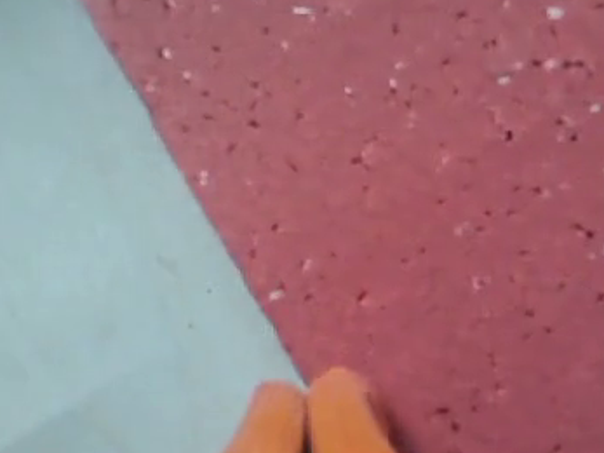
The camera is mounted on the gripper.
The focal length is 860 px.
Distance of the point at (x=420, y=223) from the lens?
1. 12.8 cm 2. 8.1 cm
1. 12.8 cm
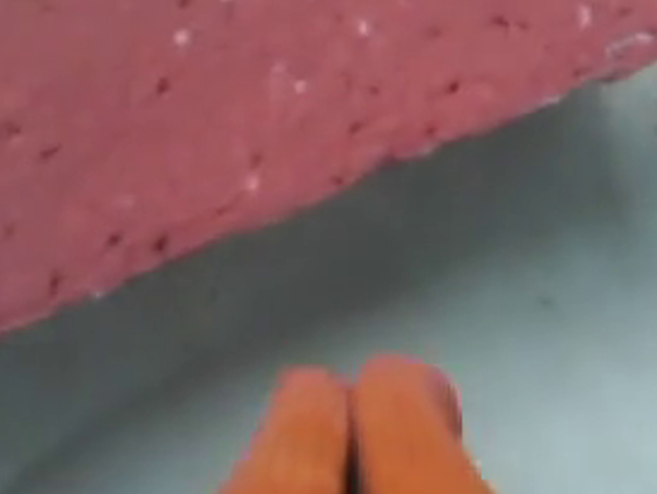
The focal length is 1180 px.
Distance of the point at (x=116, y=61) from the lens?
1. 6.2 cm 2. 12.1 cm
2. 12.1 cm
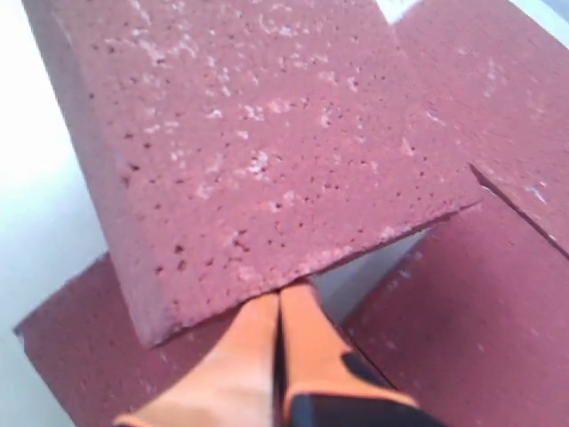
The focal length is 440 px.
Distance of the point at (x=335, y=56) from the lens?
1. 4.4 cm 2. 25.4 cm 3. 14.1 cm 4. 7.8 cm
3. 14.1 cm
